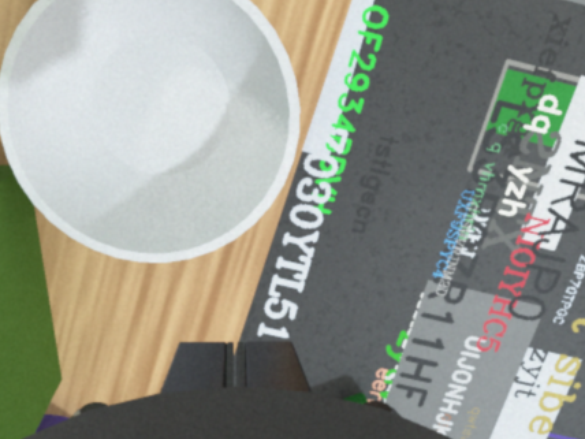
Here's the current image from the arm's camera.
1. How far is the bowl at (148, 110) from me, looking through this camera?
About 23.9 cm
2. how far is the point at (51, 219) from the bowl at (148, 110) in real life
About 5.1 cm
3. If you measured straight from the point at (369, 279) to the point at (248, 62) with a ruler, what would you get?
About 9.2 cm
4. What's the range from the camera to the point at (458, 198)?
About 25.9 cm
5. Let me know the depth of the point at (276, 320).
About 26.8 cm
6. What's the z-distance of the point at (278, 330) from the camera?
About 26.9 cm
